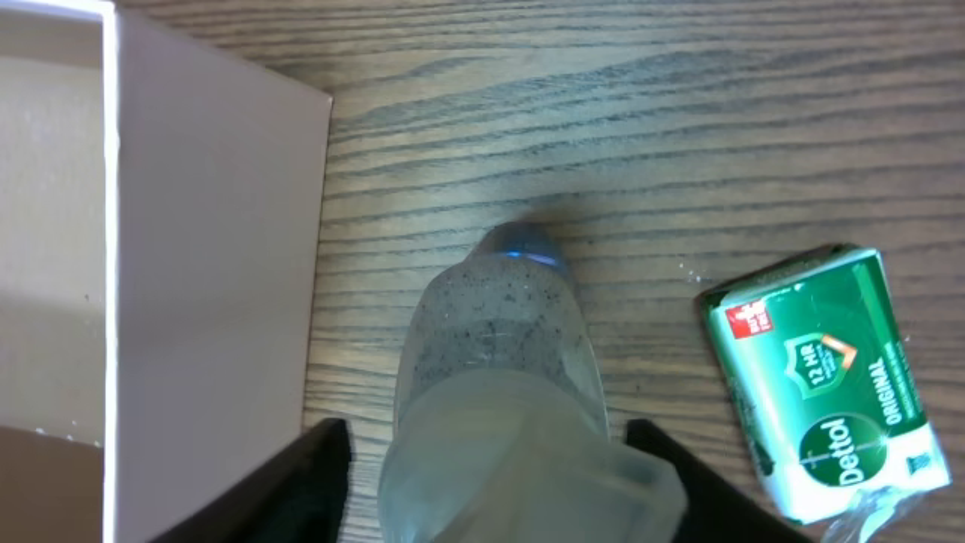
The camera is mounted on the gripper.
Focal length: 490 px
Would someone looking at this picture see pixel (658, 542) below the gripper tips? yes
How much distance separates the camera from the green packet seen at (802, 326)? 16.3 centimetres
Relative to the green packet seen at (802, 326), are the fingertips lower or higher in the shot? lower
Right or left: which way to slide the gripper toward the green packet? right
